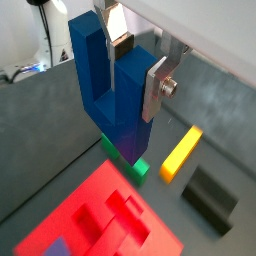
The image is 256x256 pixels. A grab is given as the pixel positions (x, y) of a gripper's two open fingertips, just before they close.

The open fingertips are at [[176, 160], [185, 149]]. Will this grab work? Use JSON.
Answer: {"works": false, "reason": "too_narrow"}

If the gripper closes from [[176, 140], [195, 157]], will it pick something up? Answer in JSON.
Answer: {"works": true}

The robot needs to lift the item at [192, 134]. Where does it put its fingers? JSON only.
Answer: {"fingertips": [[173, 147], [188, 162]]}

